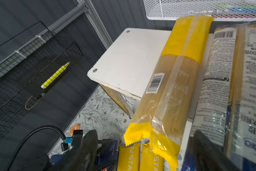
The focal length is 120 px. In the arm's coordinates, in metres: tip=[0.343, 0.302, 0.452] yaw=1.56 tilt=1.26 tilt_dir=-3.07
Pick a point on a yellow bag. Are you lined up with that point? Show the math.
Yellow bag: at (174, 82)
Where the gripper would land if lowered vertically: (159, 157)
Offset right in the picture ≈ 0.035 m
Offset up in the picture ≈ 0.086 m
Picture right, in the arm's axes = (cos(yaw), sin(yaw)) = (cos(1.56), sin(1.56)) = (0.011, 1.000)
Picture up, in the arm's axes = (-sin(yaw), cos(yaw)) = (-1.000, 0.011)
Move = offset right × picture right + offset up × picture up = 0.035 × (0.011, 1.000) + 0.086 × (-1.000, 0.011) = (-0.086, 0.036) m
Goal = tip + move = (0.343, 0.302) + (-0.086, 0.036) = (0.257, 0.338) m
Length of the move = √((-0.086)² + 0.036²) = 0.093 m
Lined up (within 0.02 m)? 0.093 ≥ 0.02, so no
